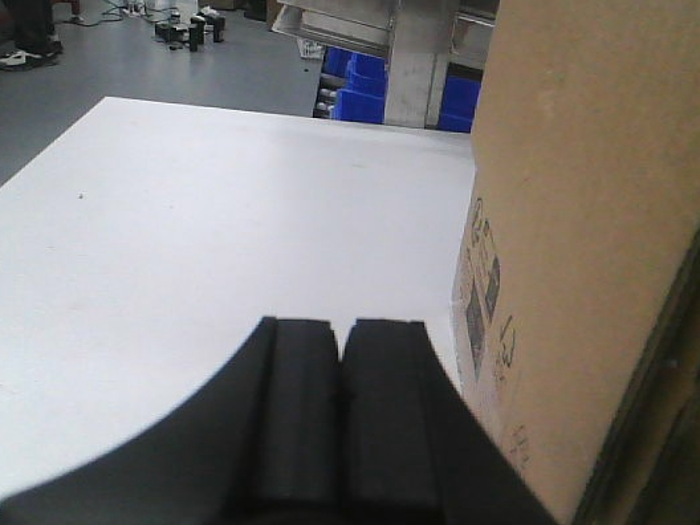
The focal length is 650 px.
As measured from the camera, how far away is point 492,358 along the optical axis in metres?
0.273

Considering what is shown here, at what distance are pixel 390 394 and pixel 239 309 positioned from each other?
0.330m

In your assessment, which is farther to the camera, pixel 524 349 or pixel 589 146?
pixel 524 349

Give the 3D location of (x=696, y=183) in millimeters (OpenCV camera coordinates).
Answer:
(62, -14, 120)

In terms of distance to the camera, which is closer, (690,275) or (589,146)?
(690,275)

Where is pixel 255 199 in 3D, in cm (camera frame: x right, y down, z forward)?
(-8.1, -5.4, 55.3)

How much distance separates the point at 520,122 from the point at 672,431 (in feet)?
0.496

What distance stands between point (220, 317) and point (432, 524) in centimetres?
34.7

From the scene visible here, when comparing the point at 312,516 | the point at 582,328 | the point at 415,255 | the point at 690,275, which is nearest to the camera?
the point at 312,516

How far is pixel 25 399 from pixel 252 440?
0.966ft

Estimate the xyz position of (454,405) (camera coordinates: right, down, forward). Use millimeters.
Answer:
(14, 20, 94)

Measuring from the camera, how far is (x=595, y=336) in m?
0.161

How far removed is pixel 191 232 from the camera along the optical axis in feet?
1.616

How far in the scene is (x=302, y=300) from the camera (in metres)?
0.433

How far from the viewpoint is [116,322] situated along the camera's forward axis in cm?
38.8

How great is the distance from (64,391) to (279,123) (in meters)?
0.439

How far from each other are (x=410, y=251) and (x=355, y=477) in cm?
43.7

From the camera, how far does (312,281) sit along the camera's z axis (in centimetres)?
45.4

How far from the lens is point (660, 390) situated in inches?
5.35

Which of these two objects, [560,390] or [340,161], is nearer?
[560,390]

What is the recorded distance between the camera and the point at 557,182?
200 mm

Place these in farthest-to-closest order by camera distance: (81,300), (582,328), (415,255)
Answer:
(415,255), (81,300), (582,328)

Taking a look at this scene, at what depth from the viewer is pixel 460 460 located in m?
0.082
